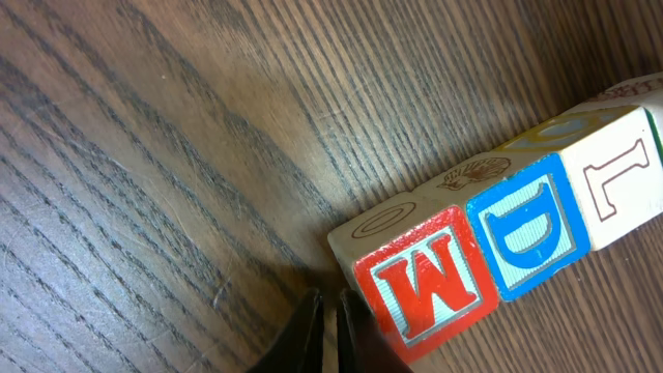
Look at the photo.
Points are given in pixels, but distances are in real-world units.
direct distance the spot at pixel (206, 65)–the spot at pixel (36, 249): 6.8 cm
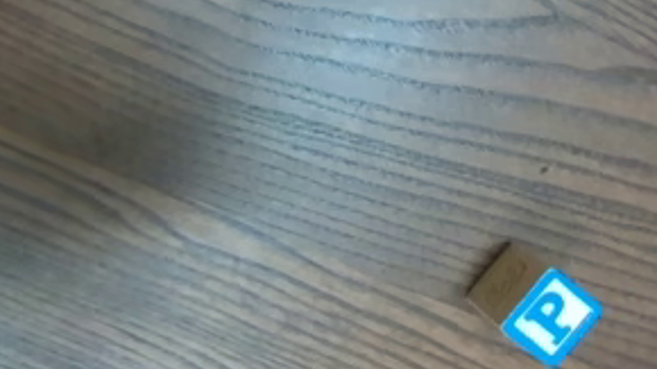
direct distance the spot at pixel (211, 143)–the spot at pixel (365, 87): 6.1 cm
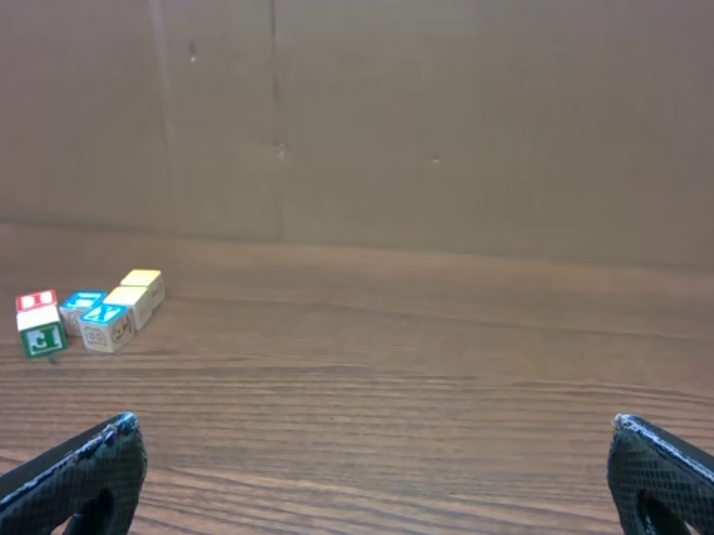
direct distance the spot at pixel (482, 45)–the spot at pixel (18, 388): 53.7 cm
